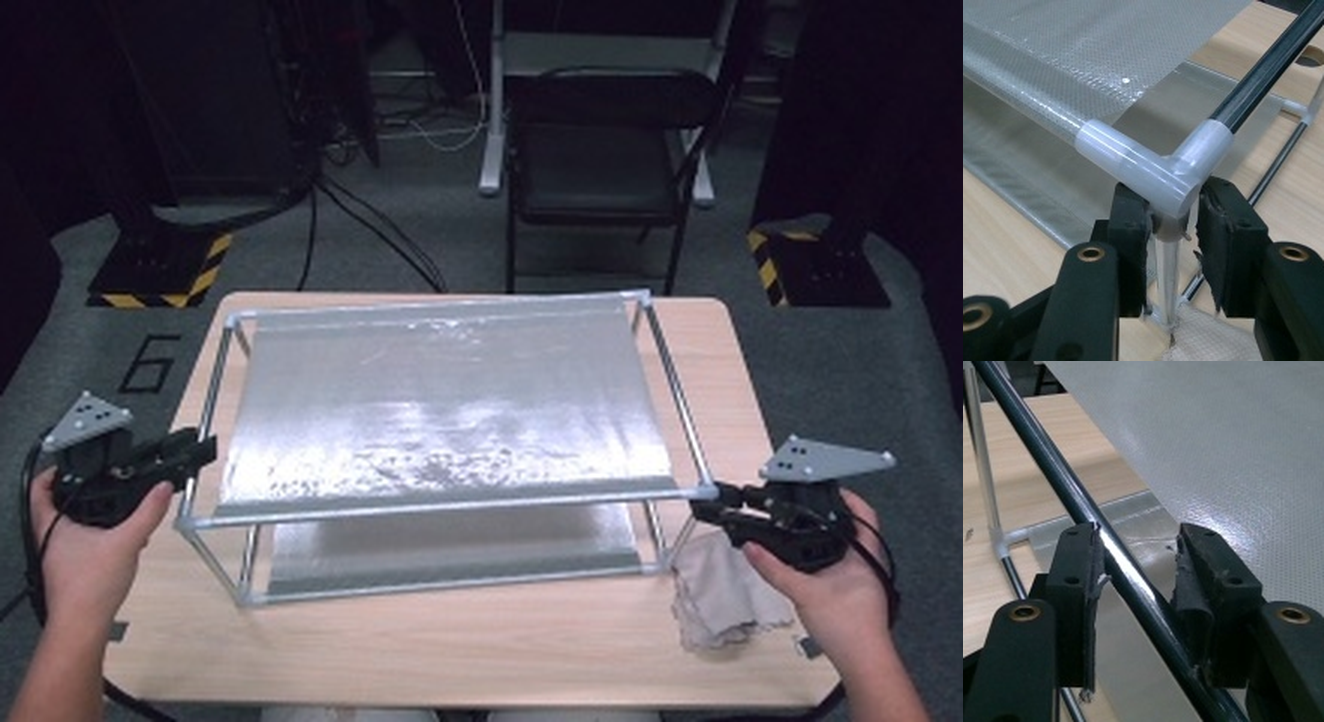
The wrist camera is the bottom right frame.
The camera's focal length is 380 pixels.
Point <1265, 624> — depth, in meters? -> That's 0.073 meters.
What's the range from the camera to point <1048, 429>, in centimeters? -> Roughly 45.1 centimeters from the viewpoint.
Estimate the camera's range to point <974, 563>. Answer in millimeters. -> It's 310 millimeters away.
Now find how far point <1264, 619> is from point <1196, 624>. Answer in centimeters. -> approx 1.6 centimeters
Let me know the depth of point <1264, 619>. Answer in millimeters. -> Roughly 74 millimeters from the viewpoint.
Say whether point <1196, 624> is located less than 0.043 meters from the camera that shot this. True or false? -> false
